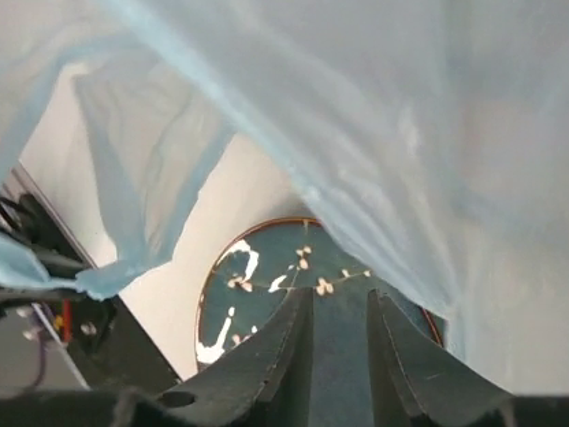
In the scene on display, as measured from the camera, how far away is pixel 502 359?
298 millimetres

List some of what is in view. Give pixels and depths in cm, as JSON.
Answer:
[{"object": "plastic bag", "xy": [556, 152], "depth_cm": 27.5}]

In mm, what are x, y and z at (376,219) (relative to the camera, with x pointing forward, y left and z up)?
(315, -53, -3)

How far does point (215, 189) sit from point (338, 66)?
0.165m

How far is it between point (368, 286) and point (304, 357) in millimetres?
237

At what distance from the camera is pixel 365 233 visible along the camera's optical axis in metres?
0.318

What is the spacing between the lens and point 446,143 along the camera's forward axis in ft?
0.992

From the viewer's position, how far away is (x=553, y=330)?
28.1cm

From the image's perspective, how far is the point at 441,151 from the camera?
30.4 cm

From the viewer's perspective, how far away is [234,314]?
418 mm

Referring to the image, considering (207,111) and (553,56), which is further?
(207,111)

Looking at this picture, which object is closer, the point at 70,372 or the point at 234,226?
the point at 234,226

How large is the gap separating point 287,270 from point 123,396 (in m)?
0.348

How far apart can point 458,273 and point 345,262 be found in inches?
2.96

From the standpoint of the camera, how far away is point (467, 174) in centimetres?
29.9

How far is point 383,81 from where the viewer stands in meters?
0.314

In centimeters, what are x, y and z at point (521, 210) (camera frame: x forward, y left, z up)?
(28.9, -13.0, 0.3)
